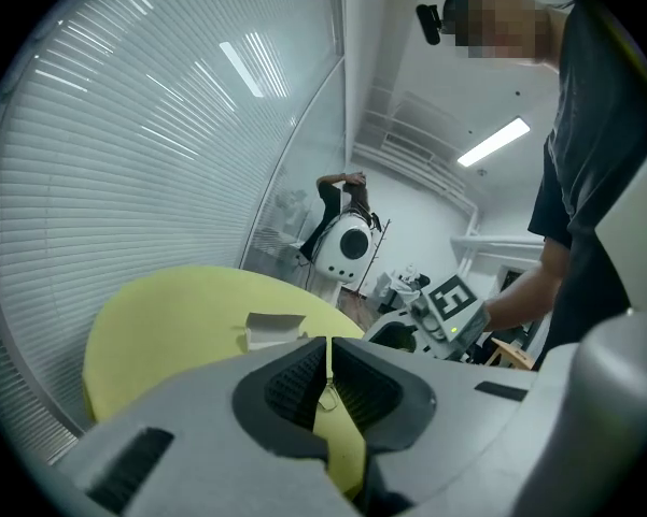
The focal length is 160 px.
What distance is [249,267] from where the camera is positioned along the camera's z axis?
1.139 metres

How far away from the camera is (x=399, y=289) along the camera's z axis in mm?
2520

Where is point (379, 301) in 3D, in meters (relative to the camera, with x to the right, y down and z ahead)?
(1.037, 0.804, 2.869)

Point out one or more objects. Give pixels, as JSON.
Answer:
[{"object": "strip light", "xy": [490, 143]}]

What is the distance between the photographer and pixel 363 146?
244.7cm

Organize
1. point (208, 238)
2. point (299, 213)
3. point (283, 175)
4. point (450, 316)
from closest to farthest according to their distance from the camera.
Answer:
point (450, 316)
point (208, 238)
point (283, 175)
point (299, 213)

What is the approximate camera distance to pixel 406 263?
2.822 metres

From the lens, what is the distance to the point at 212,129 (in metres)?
0.412

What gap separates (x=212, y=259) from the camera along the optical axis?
2.465 feet

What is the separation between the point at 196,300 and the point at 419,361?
54.4cm

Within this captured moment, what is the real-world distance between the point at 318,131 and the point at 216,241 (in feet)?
3.839

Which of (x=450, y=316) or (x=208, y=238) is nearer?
(x=450, y=316)

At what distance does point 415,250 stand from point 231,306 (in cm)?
306.7

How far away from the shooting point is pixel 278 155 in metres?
0.867

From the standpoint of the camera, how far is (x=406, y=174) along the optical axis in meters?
2.527

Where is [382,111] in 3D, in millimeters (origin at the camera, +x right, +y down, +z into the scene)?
(926, -2359, 1964)

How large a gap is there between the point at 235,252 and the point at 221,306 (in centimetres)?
57.3

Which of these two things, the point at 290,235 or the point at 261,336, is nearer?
the point at 261,336
